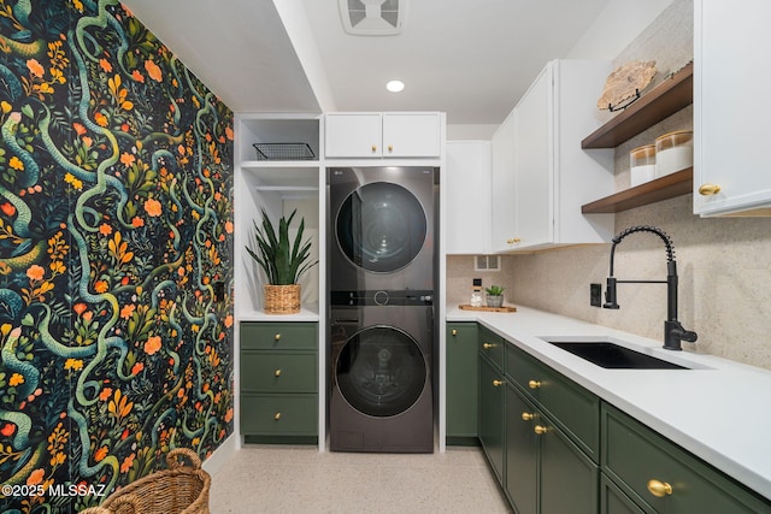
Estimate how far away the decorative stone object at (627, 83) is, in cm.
145.3
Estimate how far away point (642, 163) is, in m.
1.355
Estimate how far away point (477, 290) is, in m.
2.605
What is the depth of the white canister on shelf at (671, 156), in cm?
118.8
